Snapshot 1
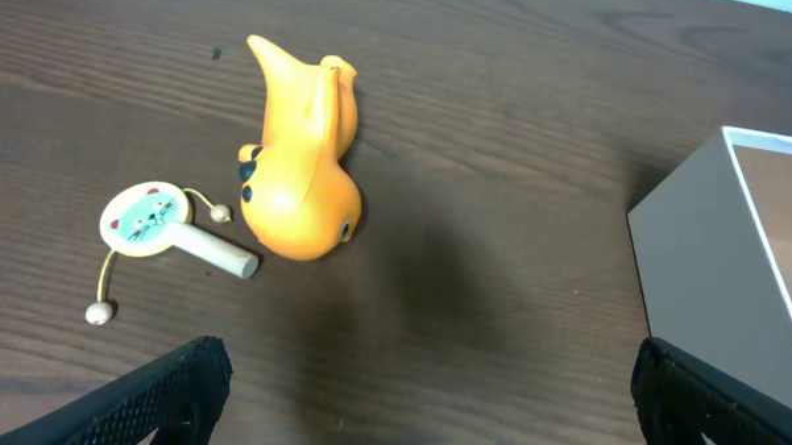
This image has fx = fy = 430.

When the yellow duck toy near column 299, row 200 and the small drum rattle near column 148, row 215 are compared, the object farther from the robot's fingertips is the small drum rattle.
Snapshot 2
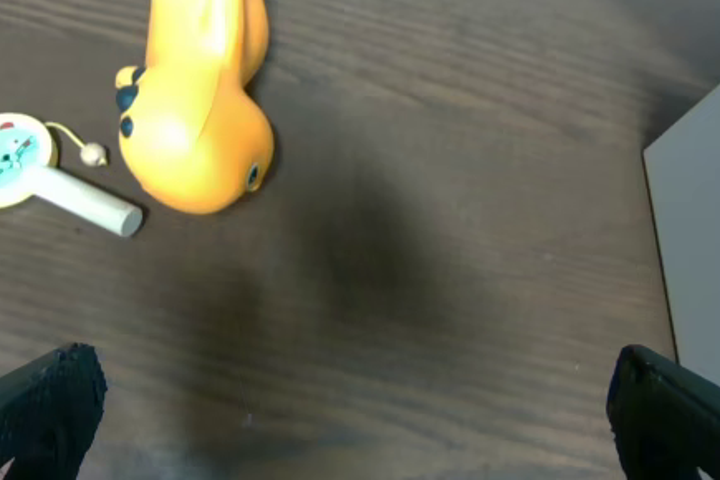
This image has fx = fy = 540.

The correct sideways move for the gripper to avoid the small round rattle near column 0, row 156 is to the right.
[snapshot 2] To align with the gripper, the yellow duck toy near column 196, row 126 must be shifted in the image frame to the right.
